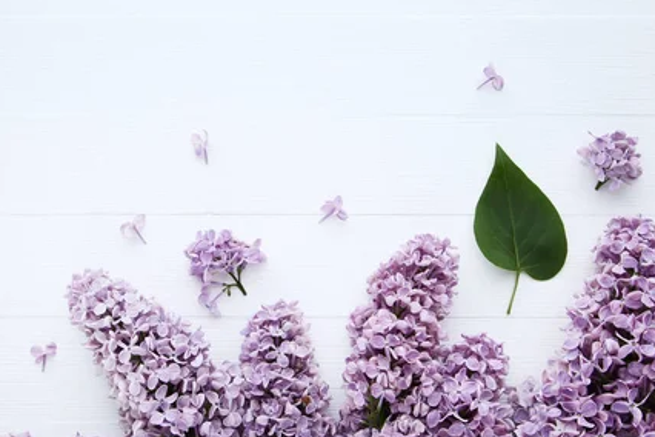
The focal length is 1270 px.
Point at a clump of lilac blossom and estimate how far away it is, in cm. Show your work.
Location: (220, 265)
Opposite edges: (200, 303), (234, 237)
Size in pixels = √((234 - 200)² + (303 - 237)²) = 74 px
Real size ≈ 3.6 cm
Distance from the camera = focal length × real size / size in pixels = 1270 × 3.6 / 74 = 61.8 cm
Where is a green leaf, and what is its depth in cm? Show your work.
Location: (518, 225)
Opposite edges: (495, 145), (540, 279)
Size in pixels = √((540 - 495)² + (279 - 145)²) = 141 px
Real size ≈ 7.0 cm
Distance from the camera = focal length × real size / size in pixels = 1270 × 7.0 / 141 = 63.0 cm
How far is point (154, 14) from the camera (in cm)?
64.9
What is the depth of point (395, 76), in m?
0.646
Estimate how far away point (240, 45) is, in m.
0.648
